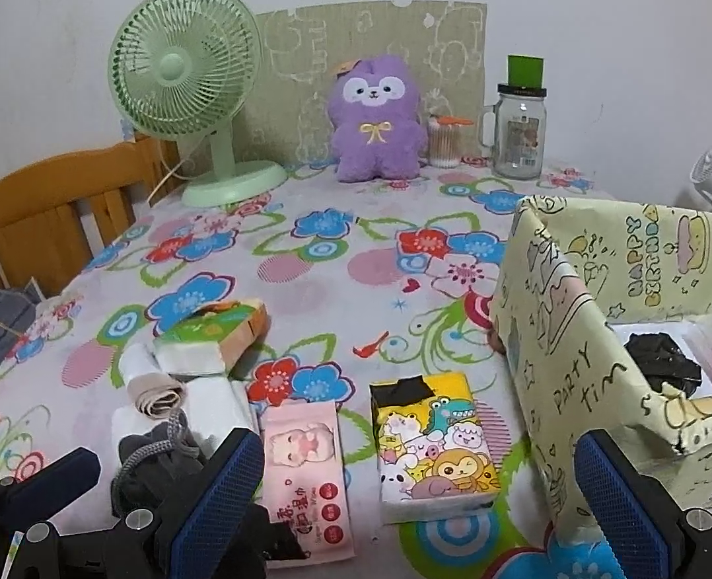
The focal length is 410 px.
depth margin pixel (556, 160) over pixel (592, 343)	54.0 cm
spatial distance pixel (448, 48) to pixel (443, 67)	3.5 cm
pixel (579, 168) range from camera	66.9 cm
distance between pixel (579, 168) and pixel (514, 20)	30.9 cm
